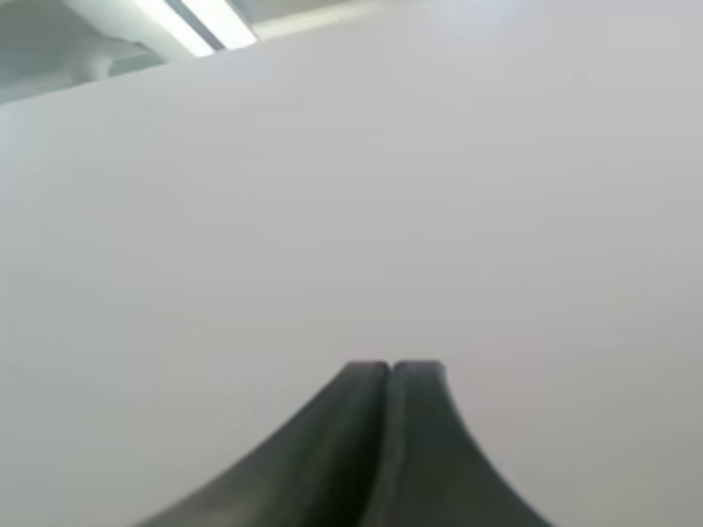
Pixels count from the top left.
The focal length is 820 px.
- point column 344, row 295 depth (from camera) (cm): 52.3
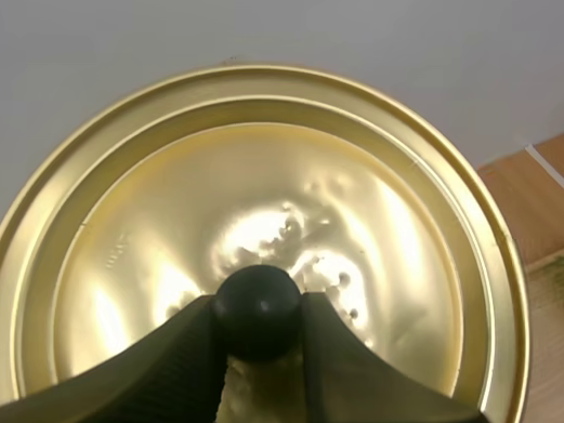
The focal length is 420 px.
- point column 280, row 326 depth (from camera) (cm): 11.5
